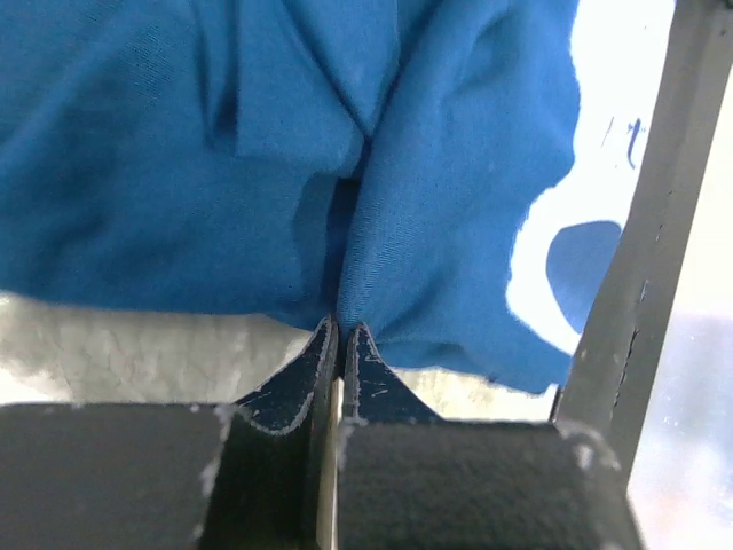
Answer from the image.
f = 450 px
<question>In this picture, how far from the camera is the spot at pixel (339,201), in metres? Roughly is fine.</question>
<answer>0.16 m</answer>
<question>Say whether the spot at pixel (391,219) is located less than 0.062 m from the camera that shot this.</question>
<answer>no</answer>
